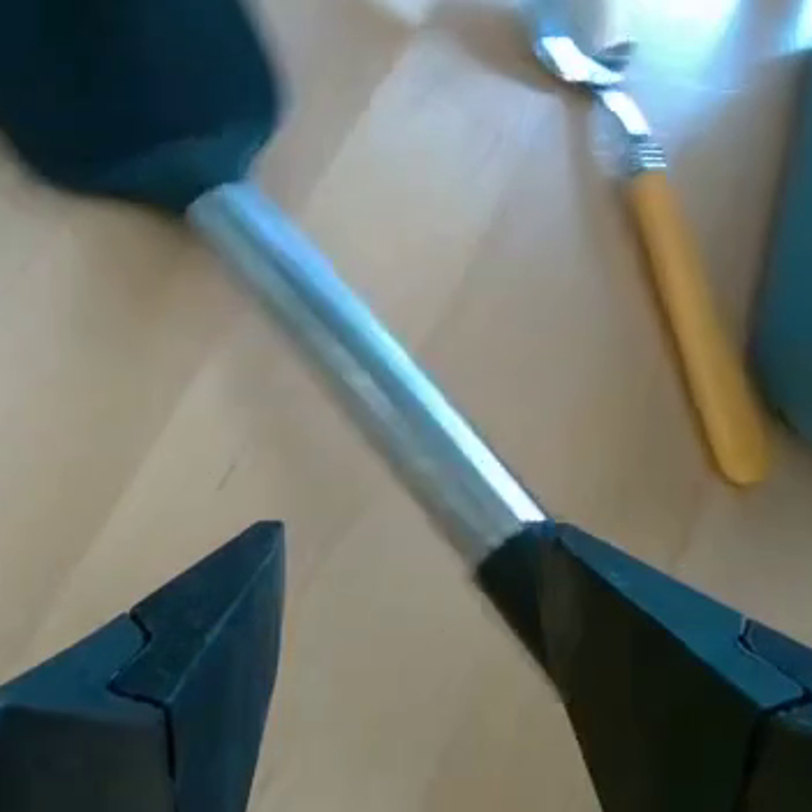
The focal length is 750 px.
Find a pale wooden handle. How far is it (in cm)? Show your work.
Location: (727, 403)
Opposite edges: (645, 172), (753, 482)
Size in pixels = √((753 − 645)² + (482 − 172)²) = 328 px
True size ≈ 9.8 cm
Depth = focal length × true size / size in pixels = 750 × 9.8 / 328 = 22.4 cm
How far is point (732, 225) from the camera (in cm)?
24.4
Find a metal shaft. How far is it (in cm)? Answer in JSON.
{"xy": [329, 338], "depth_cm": 16.8}
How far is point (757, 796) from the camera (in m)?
0.06
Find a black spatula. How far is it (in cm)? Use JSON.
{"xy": [126, 89], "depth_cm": 18.1}
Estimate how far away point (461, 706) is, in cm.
17.8
